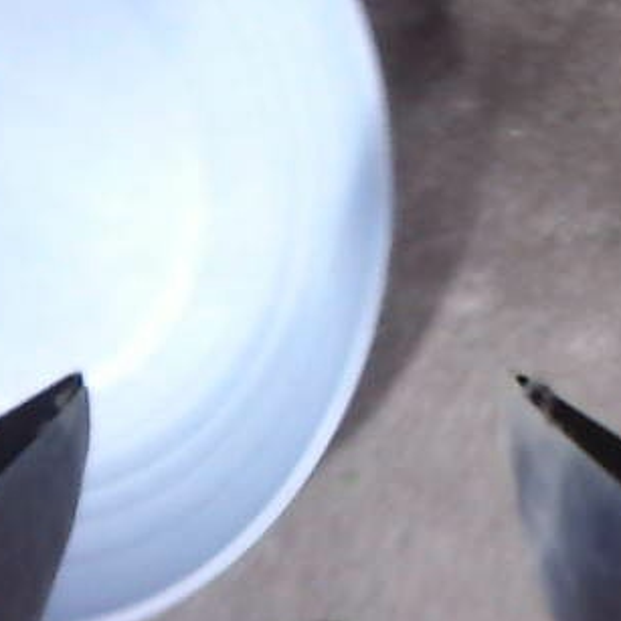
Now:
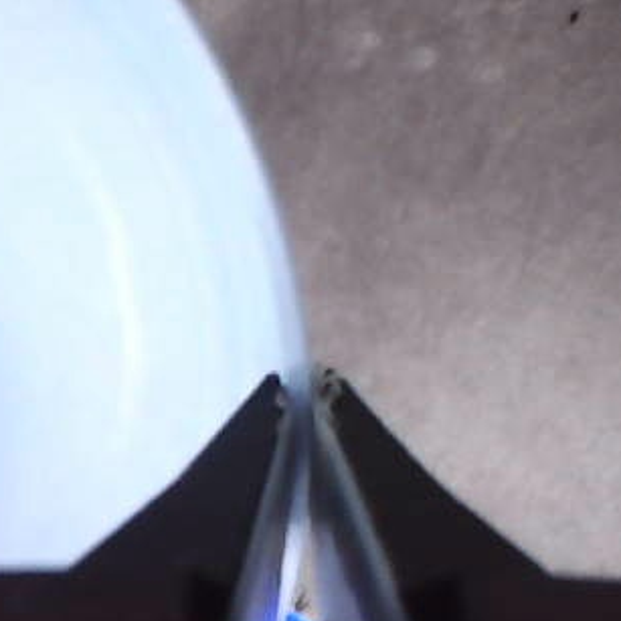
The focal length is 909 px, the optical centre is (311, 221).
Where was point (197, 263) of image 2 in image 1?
out of view
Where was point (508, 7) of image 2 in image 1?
out of view
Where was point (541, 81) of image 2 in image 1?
out of view
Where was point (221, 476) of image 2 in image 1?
on the gripper
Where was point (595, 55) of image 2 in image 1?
out of view
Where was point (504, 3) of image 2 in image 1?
out of view
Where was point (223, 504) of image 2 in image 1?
on the gripper
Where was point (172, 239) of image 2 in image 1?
out of view
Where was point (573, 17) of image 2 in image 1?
out of view
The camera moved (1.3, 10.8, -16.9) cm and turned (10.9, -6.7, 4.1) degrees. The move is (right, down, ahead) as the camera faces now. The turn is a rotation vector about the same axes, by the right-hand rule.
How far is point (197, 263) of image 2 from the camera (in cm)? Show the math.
Same point in image 1: out of view, so can't triangulate
Estimated depth ≈ 18.4 cm
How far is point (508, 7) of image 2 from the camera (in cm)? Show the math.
Same point in image 1: out of view, so can't triangulate
Estimated depth ≈ 33.4 cm
